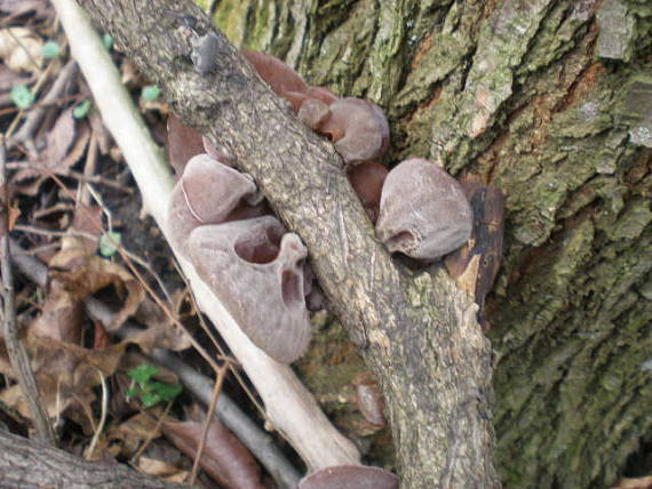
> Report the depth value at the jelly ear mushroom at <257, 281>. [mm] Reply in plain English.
The estimated depth of the jelly ear mushroom at <257, 281> from the camera is 269mm.
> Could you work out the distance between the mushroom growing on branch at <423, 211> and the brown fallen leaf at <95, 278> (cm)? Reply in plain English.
The distance of the mushroom growing on branch at <423, 211> from the brown fallen leaf at <95, 278> is about 18.8cm.
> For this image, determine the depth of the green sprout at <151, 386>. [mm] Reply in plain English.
The green sprout at <151, 386> lies at roughly 387mm from the camera.
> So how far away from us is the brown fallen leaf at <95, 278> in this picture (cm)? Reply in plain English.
Measured from the camera, the brown fallen leaf at <95, 278> is 40.0cm away.
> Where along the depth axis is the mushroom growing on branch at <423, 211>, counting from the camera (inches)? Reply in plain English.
The mushroom growing on branch at <423, 211> appears at a camera distance of 11.1in.
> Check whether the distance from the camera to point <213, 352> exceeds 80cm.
No.
